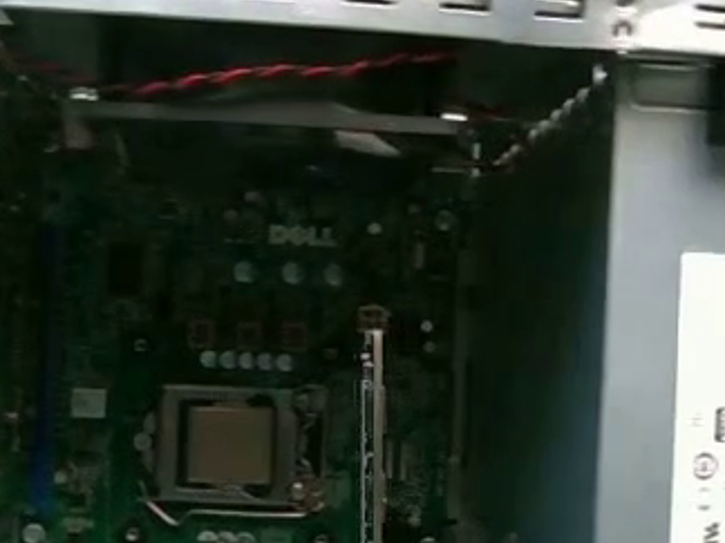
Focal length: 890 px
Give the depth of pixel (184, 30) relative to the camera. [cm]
Roughly 20.8 centimeters from the viewpoint.

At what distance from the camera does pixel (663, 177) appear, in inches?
Maybe 8.8 inches.

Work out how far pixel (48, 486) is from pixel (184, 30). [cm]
Looks like 20.6 centimeters.

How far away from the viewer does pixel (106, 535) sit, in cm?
Looks like 33.8 centimeters.

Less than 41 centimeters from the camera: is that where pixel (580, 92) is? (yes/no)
yes

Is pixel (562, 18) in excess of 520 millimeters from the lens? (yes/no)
no

